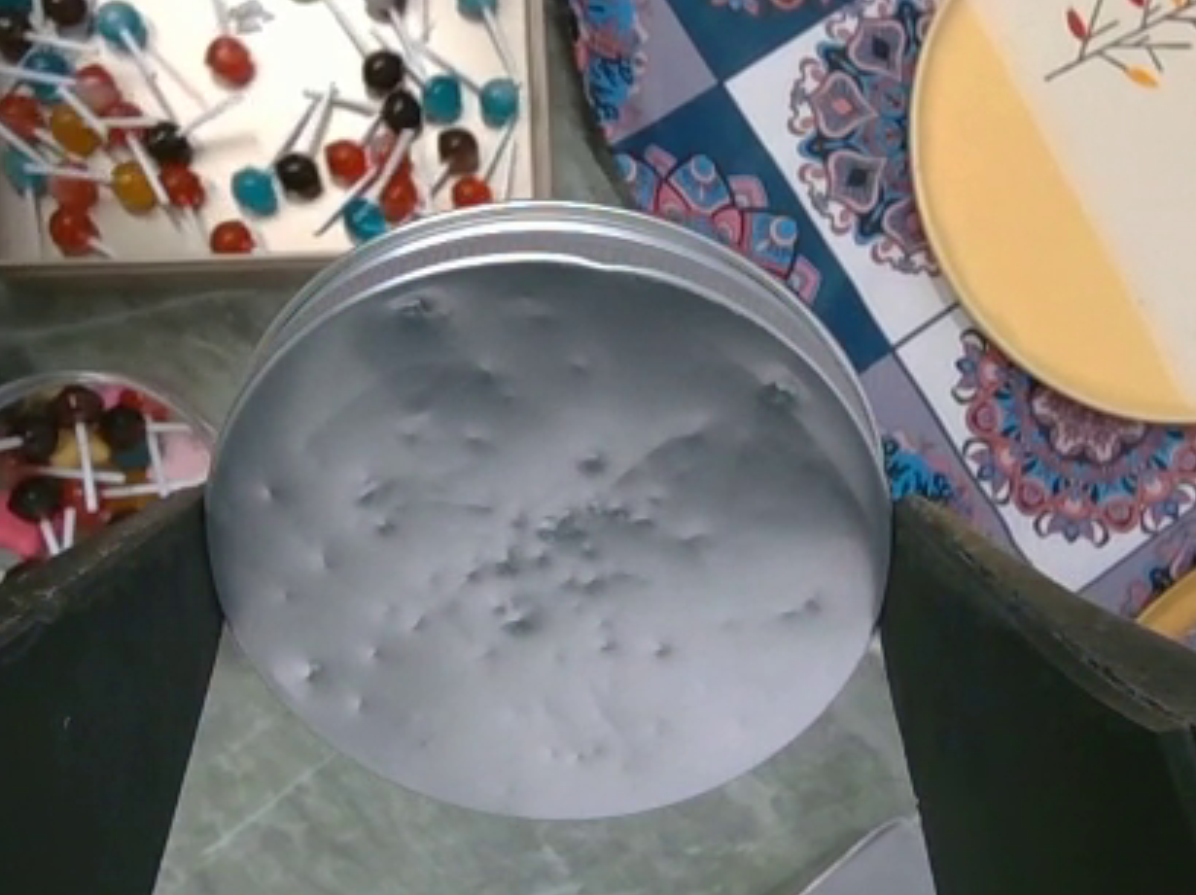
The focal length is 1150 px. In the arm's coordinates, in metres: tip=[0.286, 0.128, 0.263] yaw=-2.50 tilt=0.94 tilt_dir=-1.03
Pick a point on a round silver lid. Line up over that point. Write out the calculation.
Round silver lid: at (549, 508)
Spot straight below the gripper: (547, 521)
Gap right in the image ≈ -0.001 m
Gap up in the image ≈ 0.003 m
Image right, in the arm's axes = (cos(yaw), sin(yaw)) = (cos(-2.50), sin(-2.50)) = (-0.801, -0.598)
Image up, in the arm's axes = (-sin(yaw), cos(yaw)) = (0.598, -0.801)
Move = gap right × image right + gap up × image up = -0.001 × (-0.801, -0.598) + 0.003 × (0.598, -0.801) = (0.003, -0.002) m
Target = tip + move = (0.286, 0.128) + (0.003, -0.002) = (0.289, 0.126) m
Distance to move = √(0.003² + (-0.002)²) = 0.004 m
Lined up to begin with (within 0.02 m)? 0.004 < 0.02, so yes
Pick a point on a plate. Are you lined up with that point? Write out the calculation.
Plate: at (1133, 56)
Spot straight below the gripper: (547, 521)
Gap right in the image ≈ 0.247 m
Gap up in the image ≈ 0.159 m
Image right, in the arm's axes = (cos(yaw), sin(yaw)) = (cos(-2.50), sin(-2.50)) = (-0.801, -0.598)
Image up, in the arm's axes = (-sin(yaw), cos(yaw)) = (0.598, -0.801)
Move = gap right × image right + gap up × image up = 0.247 × (-0.801, -0.598) + 0.159 × (0.598, -0.801) = (-0.103, -0.275) m
Target = tip + move = (0.286, 0.128) + (-0.103, -0.275) = (0.183, -0.147) m
Distance to move = √((-0.103)² + (-0.275)²) = 0.294 m
Lined up (within 0.02 m)? 0.294 ≥ 0.02, so no
